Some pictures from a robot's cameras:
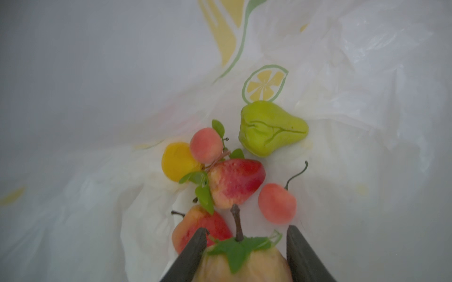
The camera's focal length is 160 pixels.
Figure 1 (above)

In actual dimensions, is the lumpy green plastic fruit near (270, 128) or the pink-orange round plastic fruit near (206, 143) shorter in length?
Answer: the pink-orange round plastic fruit
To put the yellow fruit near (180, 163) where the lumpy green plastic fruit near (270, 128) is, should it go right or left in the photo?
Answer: right
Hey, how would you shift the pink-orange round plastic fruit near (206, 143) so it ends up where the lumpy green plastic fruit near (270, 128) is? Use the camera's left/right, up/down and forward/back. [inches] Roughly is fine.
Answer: right by 3 in; up by 1 in; forward by 0 in
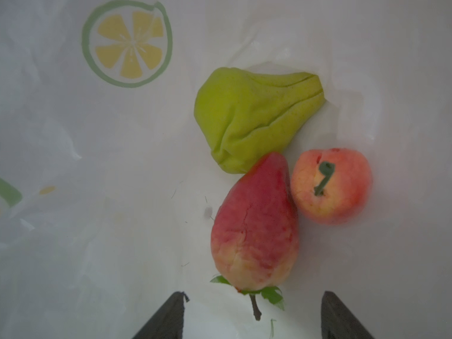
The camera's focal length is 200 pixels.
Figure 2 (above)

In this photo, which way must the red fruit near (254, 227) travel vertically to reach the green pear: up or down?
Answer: up
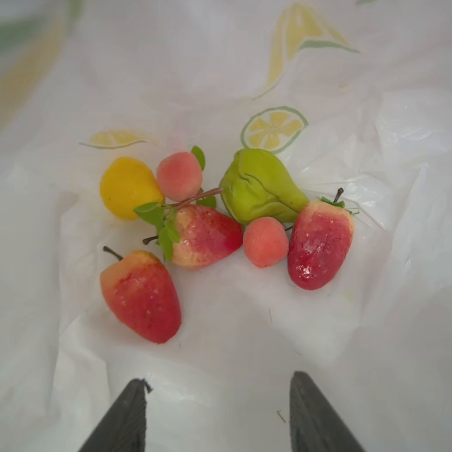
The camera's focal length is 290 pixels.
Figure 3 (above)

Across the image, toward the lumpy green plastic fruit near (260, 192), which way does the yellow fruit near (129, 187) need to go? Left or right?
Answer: right
